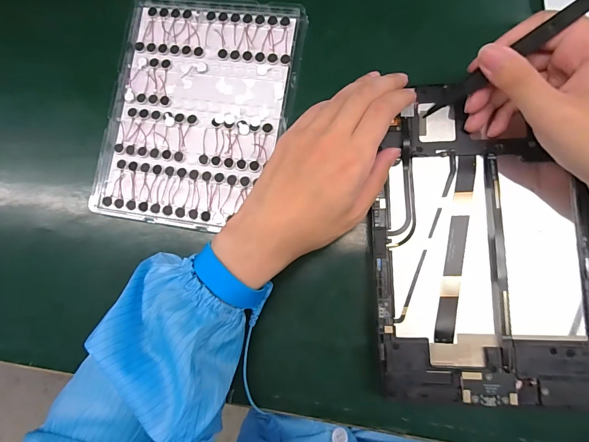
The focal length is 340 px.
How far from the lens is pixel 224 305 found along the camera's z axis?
0.779ft

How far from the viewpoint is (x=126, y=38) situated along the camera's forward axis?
1.065 feet

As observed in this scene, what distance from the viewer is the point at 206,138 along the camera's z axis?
30.9 centimetres

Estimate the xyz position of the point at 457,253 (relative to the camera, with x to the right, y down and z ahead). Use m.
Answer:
(0.122, 0.024, 0.261)

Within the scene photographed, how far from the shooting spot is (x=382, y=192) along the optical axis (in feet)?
0.886

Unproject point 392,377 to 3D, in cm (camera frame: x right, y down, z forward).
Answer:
(7.1, 11.3, 25.3)

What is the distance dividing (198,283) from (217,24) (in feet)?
0.791

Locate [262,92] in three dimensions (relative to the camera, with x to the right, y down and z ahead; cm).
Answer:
(-3.0, -11.7, 30.8)

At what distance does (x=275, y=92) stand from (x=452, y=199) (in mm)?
175

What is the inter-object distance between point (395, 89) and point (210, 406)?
250 mm

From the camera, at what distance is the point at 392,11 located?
32.5 centimetres

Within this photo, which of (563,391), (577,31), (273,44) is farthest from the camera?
(273,44)

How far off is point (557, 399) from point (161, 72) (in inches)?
16.17

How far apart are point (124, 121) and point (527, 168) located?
0.346 meters

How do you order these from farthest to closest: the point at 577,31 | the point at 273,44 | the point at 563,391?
1. the point at 273,44
2. the point at 563,391
3. the point at 577,31

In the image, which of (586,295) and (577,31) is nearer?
(577,31)

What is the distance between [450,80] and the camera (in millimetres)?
273

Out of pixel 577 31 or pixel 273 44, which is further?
pixel 273 44

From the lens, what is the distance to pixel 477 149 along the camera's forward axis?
26.6cm

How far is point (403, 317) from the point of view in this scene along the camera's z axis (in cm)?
26.0

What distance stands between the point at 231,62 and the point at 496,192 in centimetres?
24.9

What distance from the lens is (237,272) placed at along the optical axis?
9.32 inches
